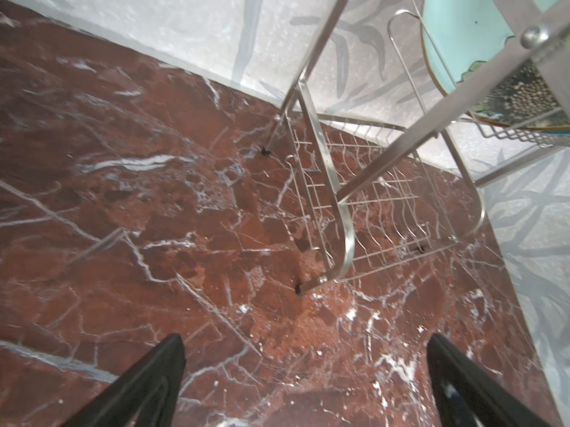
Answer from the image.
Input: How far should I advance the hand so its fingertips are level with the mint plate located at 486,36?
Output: 172 mm
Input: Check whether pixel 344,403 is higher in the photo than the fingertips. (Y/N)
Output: N
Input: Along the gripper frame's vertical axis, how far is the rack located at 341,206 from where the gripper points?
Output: down 22 mm
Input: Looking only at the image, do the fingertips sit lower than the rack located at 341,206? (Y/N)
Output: Y
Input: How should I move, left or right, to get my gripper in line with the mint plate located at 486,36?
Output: right
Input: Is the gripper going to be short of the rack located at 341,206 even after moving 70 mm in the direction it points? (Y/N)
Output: Y
